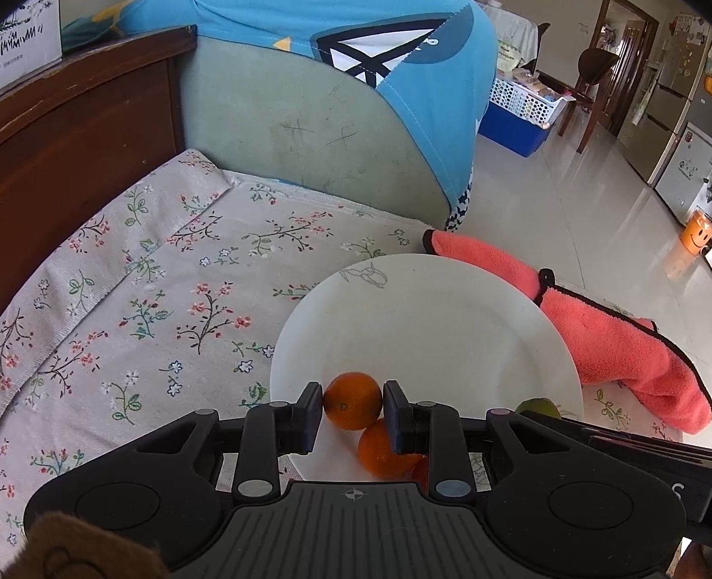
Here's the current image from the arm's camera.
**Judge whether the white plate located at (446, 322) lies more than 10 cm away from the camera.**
yep

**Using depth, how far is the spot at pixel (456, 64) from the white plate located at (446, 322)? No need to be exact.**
approx. 21 cm

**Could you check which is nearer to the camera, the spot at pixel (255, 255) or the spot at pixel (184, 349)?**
the spot at pixel (184, 349)

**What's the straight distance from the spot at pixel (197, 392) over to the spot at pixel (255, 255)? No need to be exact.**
approx. 13 cm

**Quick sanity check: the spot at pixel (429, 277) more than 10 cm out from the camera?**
yep

